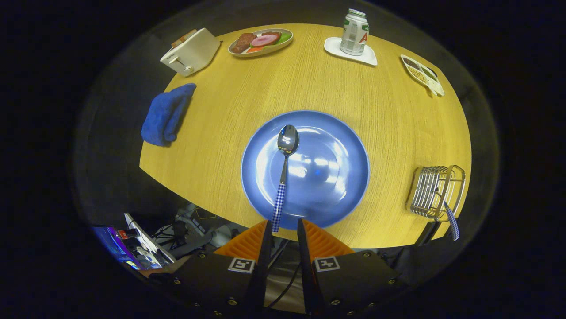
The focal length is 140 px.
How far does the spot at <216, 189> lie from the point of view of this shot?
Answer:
I'd say 266 millimeters.
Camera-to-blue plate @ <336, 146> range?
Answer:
224 millimeters or so.
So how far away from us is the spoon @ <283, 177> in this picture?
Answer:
It's about 227 millimeters away.
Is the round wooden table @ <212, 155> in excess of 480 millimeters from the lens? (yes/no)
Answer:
No
